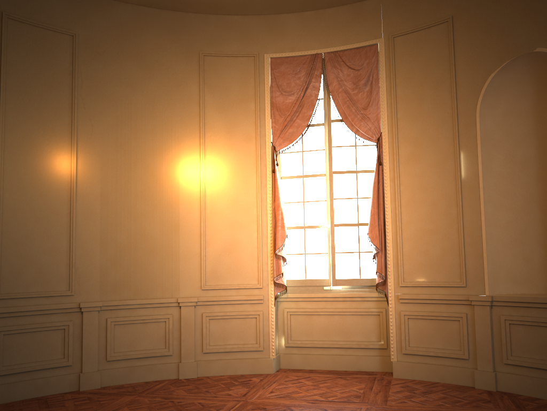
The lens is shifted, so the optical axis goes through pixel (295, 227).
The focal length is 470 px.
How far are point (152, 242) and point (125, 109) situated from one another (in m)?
1.52

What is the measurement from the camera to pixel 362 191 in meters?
5.55

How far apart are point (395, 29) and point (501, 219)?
241cm

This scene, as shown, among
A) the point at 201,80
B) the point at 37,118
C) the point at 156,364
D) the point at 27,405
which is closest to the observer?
the point at 27,405

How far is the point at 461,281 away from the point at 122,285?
358 cm

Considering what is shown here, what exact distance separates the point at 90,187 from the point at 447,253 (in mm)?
3838

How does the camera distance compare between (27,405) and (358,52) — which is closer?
(27,405)

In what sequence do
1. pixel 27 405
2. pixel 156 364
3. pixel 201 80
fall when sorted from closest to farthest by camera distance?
pixel 27 405 < pixel 156 364 < pixel 201 80

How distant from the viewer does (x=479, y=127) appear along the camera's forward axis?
4.72m

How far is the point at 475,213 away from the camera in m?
4.72

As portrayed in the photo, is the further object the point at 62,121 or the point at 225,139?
the point at 225,139

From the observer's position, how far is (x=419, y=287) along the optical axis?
5019 mm

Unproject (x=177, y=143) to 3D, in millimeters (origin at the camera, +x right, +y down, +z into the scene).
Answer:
(-1374, -977, 5502)

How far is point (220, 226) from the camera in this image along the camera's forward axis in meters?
5.53

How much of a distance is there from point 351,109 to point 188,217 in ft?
7.40

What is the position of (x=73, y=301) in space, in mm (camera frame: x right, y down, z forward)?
(-2296, 768, 4913)

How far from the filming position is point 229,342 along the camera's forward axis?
5.43 metres

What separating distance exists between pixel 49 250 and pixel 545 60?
17.0 feet

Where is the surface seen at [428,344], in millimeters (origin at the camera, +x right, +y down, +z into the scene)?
(1384, 1217, 4937)

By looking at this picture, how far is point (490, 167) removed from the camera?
4.77 meters

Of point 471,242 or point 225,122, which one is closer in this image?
point 471,242

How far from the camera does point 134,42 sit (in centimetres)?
544

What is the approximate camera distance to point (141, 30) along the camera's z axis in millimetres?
5479
